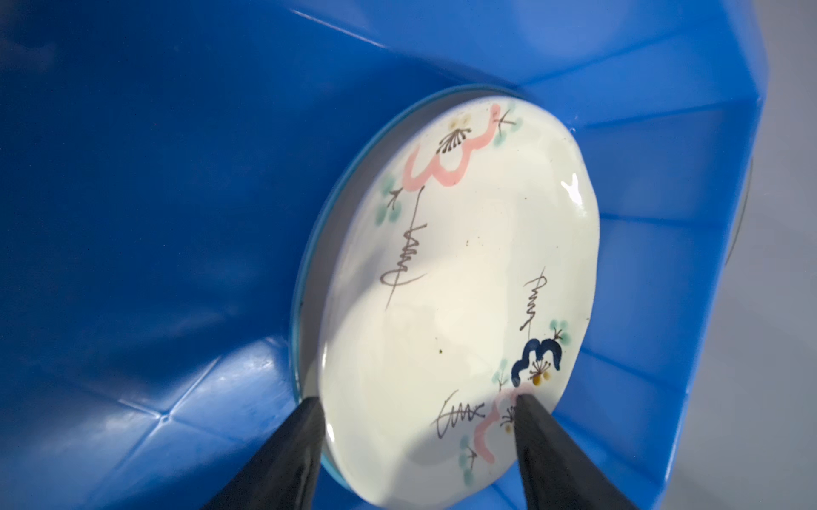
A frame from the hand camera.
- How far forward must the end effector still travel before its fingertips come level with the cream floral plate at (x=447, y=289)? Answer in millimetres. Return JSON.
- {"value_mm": 59}
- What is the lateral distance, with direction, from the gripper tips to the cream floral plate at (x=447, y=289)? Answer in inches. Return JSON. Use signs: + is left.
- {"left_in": -0.7}
